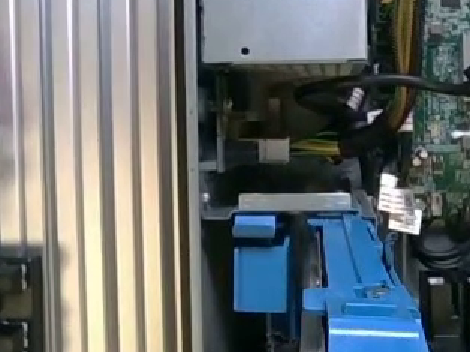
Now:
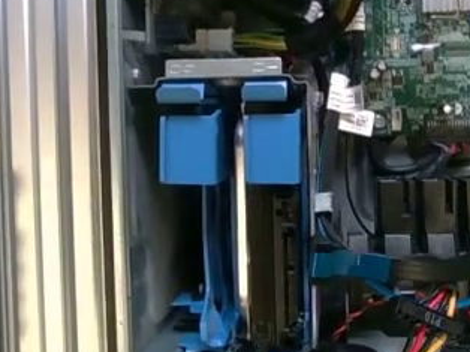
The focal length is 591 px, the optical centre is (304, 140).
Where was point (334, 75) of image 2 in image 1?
[384, 176]
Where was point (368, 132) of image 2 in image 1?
[416, 230]
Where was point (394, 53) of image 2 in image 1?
[434, 139]
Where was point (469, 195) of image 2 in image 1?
out of view
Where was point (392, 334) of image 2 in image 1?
out of view
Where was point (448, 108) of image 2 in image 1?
out of view
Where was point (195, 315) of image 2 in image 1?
out of view
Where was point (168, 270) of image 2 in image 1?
out of view
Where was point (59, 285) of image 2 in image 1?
out of view
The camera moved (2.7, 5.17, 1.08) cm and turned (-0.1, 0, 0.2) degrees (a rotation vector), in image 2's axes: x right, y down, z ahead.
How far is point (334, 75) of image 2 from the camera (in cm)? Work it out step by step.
Same point in image 1: (384, 176)
Lens distortion: small
Without the rotation = (384, 176) rotated by (0.1, 0, -0.2) degrees = (384, 175)
Disparity in y = 175 − 75 = 100 px
Pixels from centre = 175 − 140 = 35 px
Depth = (focal length × move down − pixels from centre × move ahead) ÷ disparity = (591 × 5.17 − 35 × 1.08) ÷ 100 = (3055.47 − 37.8) ÷ 100 = 3017.67 ÷ 100 = 30.2 cm
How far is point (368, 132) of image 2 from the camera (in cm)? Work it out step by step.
Same point in image 1: (416, 230)
Lens distortion: small
Without the rotation = (416, 230) rotated by (0.1, 0, -0.2) degrees = (416, 229)
Disparity in y = 229 − 132 = 97 px
Pixels from centre = 229 − 140 = 89 px
Depth = (focal length × move down − pixels from centre × move ahead) ÷ disparity = (591 × 5.17 − 89 × 1.08) ÷ 97 = (3055.47 − 96.12) ÷ 97 = 2959.35 ÷ 97 = 30.5 cm
